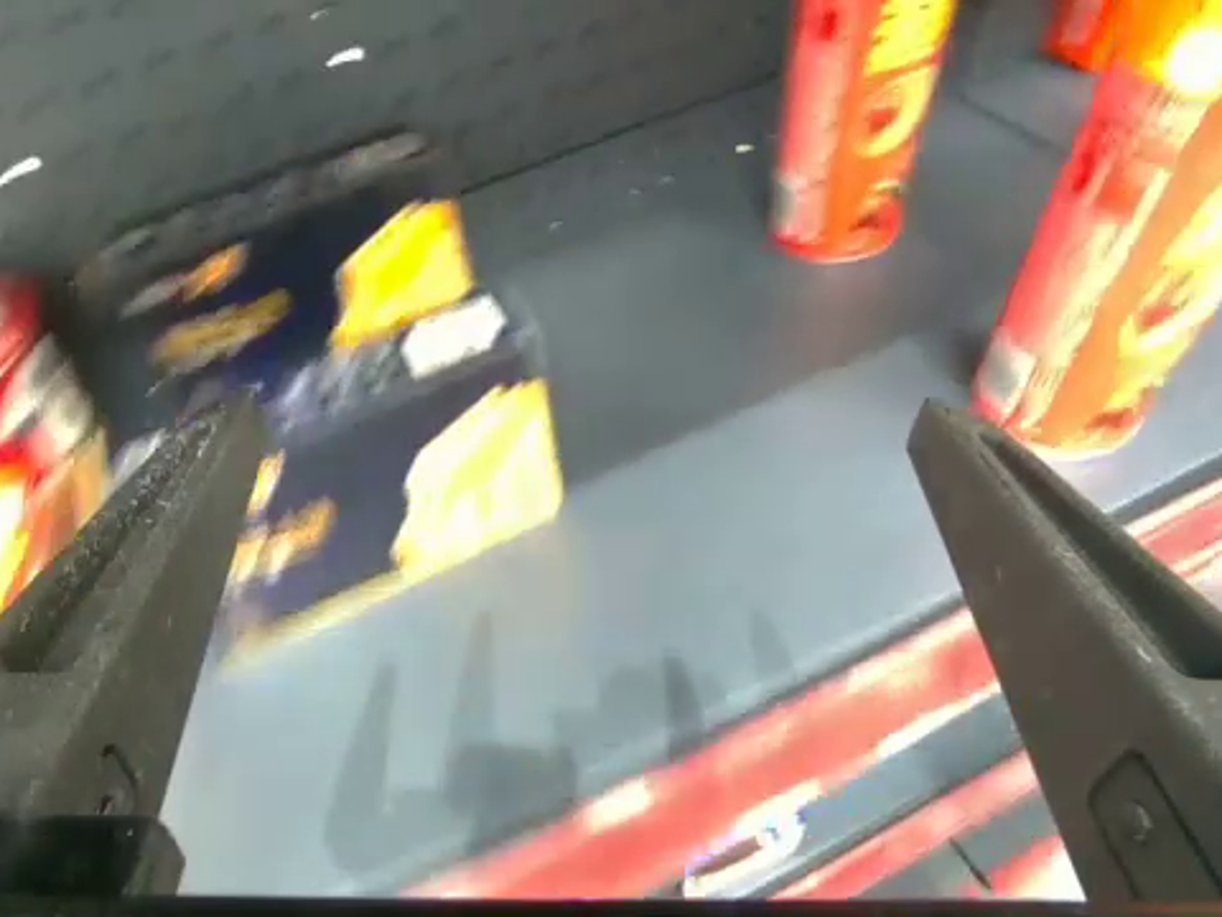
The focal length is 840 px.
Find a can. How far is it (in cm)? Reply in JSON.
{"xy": [869, 42], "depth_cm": 36.1}
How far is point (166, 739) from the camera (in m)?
0.088
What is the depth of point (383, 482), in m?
0.310
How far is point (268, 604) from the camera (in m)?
0.330
